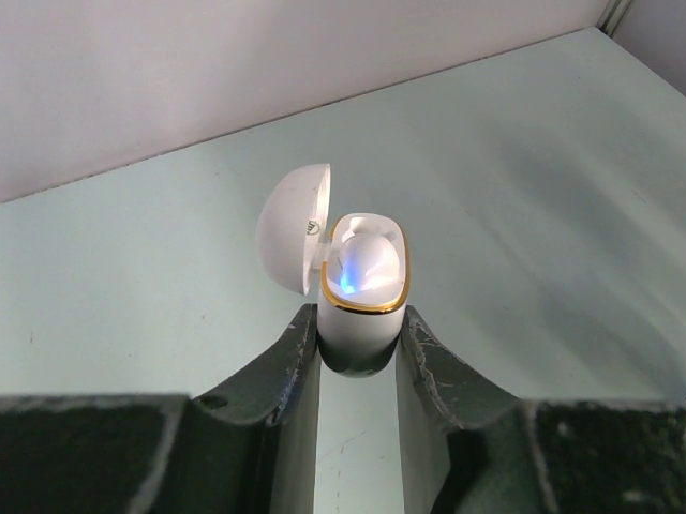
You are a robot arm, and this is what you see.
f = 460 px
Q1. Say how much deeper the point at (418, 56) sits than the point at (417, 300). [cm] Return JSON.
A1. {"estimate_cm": 17.6}

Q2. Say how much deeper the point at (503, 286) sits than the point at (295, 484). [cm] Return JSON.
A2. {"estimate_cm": 41.7}

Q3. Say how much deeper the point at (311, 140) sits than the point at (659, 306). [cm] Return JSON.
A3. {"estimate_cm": 10.2}

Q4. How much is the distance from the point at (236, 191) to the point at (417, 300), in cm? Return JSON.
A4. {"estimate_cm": 24.4}

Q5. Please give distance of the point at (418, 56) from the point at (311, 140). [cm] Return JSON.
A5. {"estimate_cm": 21.4}

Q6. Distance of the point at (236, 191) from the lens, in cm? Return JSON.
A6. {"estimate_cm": 54.5}

